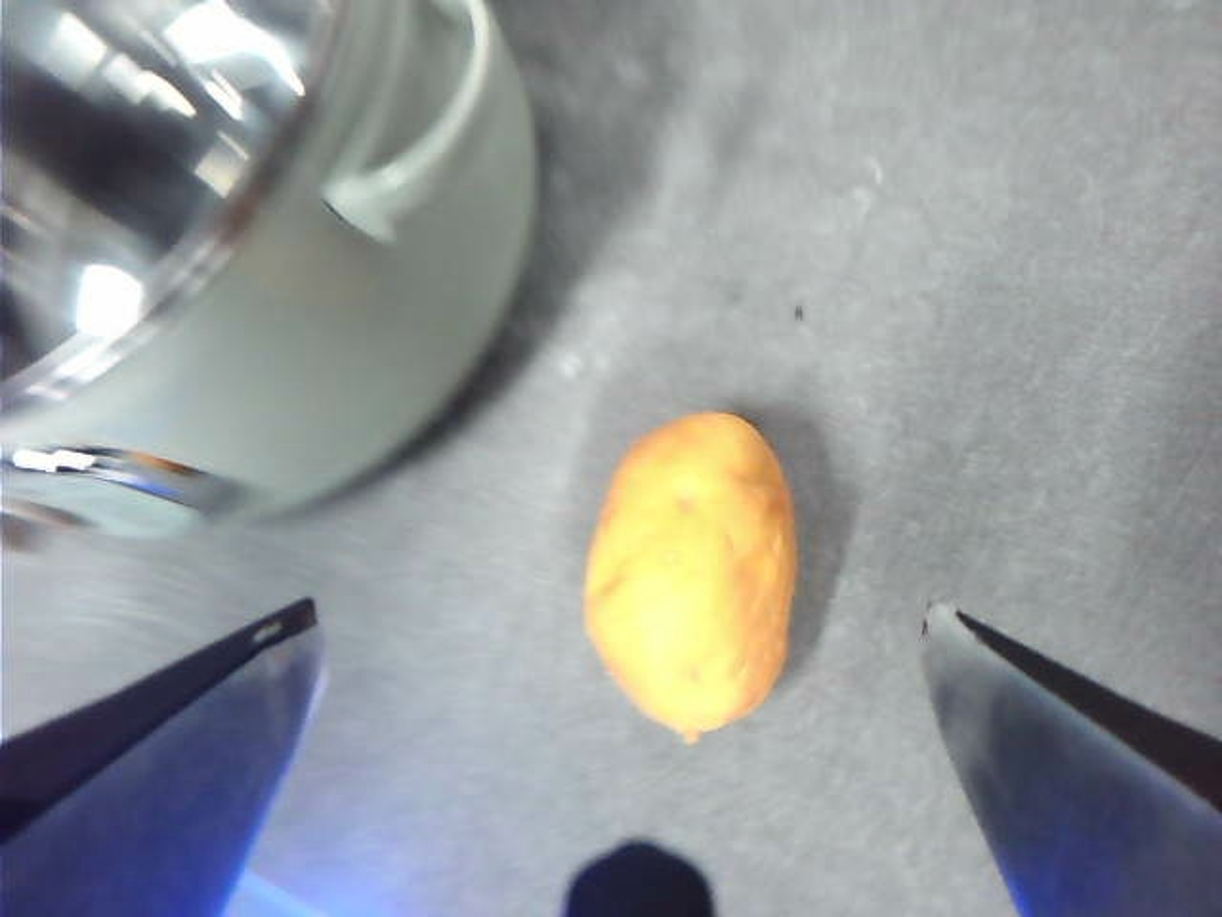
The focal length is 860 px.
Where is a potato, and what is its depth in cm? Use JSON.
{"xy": [692, 570], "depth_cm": 23.5}
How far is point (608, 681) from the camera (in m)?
0.296
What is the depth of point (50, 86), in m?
0.318
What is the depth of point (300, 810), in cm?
31.8
